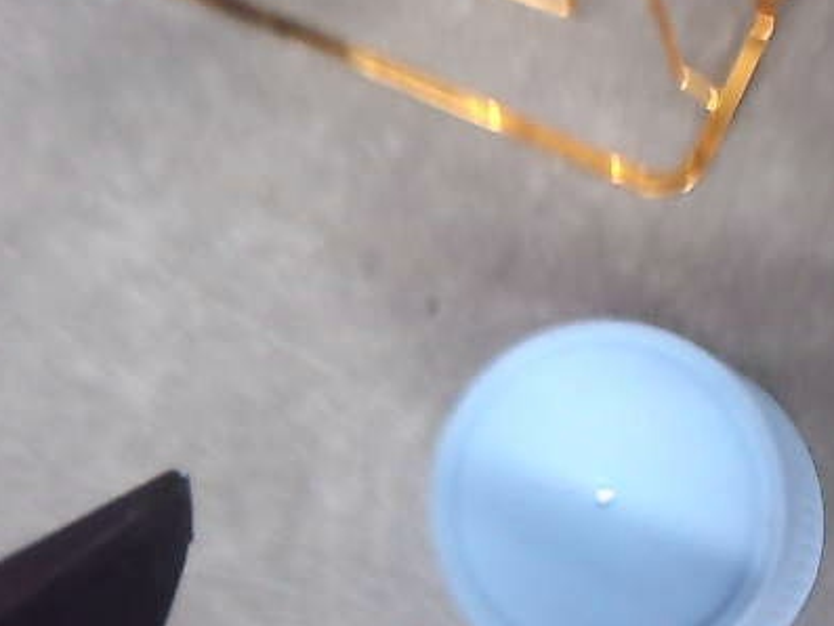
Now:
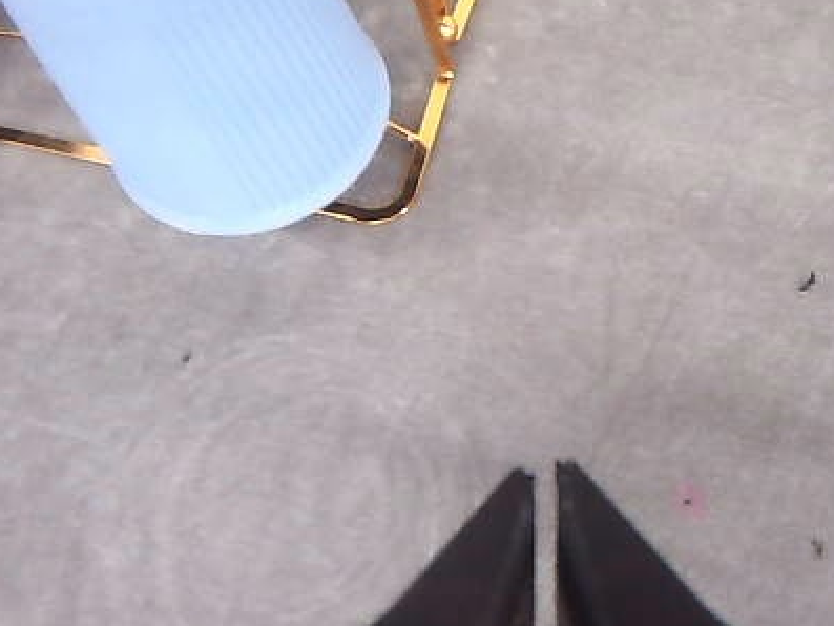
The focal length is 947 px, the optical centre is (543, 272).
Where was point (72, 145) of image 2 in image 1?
[350, 56]
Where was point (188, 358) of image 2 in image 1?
[435, 308]
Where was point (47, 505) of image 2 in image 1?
[281, 430]
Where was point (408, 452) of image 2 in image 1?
hidden
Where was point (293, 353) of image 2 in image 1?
[540, 327]
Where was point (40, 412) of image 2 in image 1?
[287, 334]
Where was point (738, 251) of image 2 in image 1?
out of view
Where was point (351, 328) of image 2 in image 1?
[606, 313]
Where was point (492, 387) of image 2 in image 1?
hidden
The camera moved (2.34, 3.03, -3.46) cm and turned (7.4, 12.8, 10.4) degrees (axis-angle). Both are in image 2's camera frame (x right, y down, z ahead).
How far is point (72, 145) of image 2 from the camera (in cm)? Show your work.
In image 1: (350, 56)
Lens distortion: small
Without the rotation = (350, 56) rotated by (-7.4, -12.8, -10.4) degrees = (94, 230)
Parallax in y = 230 - 145 = 85 px
Pixels from centre = 230 - 272 = -42 px
Depth = (focal length · move down - pixels from centre · move ahead) / parallax = (947 · 3.03 - (-42) · (-3.46)) / 85 = (2869.41 - 145.32) / 85 = 2724.09 / 85 = 32.0 cm
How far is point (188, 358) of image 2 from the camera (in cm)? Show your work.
In image 1: (435, 308)
Lens distortion: small
Without the rotation = (435, 308) rotated by (-7.4, -12.8, -10.4) degrees = (229, 477)
Parallax in y = 477 - 358 = 119 px
Pixels from centre = 477 - 272 = 205 px
Depth = (focal length · move down - pixels from centre · move ahead) / parallax = (947 · 3.03 - 205 · (-3.46)) / 119 = (2869.41 - (-709.3)) / 119 = 3578.71 / 119 = 30.1 cm
